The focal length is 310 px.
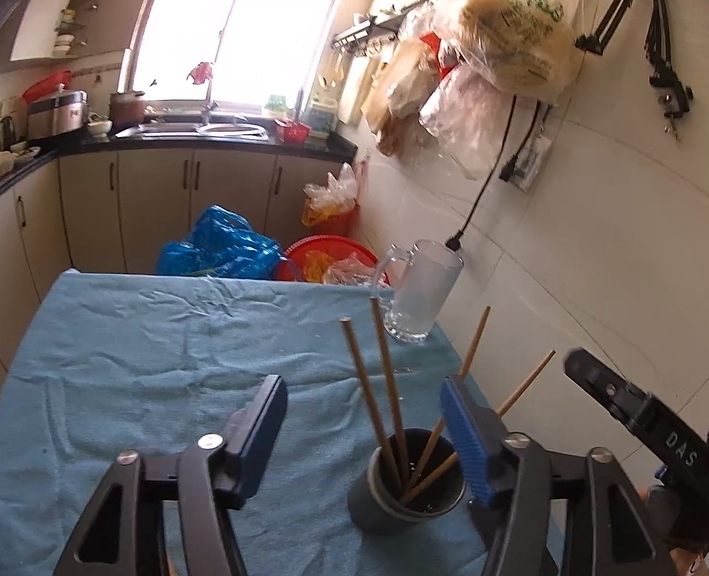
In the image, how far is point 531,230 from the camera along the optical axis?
48.8 centimetres

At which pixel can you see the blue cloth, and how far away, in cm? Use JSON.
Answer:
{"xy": [144, 358], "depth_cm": 30.7}

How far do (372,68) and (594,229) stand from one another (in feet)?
3.915

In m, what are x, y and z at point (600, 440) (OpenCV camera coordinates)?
(0.387, 0.236, 0.317)

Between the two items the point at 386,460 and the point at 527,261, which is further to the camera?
the point at 527,261

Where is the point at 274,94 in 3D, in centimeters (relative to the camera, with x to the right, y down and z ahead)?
(-46.8, -111.9, 145.7)

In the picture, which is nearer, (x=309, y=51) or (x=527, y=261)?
(x=527, y=261)

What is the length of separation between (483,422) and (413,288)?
14.29 inches

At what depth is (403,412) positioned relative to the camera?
36.3cm

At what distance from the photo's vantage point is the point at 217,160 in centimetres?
111.0

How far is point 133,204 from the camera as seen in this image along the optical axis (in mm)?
1058

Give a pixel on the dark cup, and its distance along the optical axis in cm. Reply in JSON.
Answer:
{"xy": [408, 482], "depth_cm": 22.7}

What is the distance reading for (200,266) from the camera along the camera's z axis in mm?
730

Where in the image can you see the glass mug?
(422, 294)

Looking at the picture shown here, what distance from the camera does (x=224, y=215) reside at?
0.791 m

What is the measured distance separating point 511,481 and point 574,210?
50.4 centimetres

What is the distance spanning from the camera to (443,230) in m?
0.729

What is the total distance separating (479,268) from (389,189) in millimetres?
490

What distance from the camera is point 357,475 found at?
0.276 metres

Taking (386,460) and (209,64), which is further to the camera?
(209,64)
